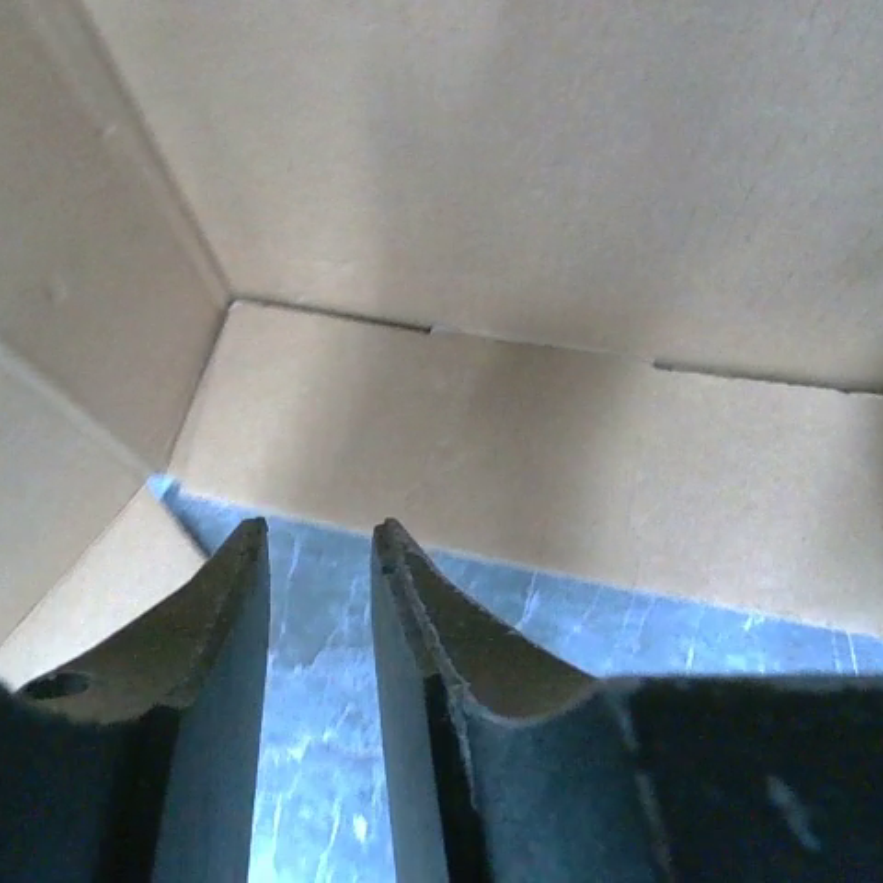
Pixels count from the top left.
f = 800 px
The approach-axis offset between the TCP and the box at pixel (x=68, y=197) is 5 centimetres.
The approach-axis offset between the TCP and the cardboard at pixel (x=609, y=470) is 4 centimetres.
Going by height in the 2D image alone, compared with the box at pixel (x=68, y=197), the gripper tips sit lower.
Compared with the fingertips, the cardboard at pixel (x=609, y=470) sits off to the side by 8 centimetres right.
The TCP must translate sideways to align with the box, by 5 centimetres left.
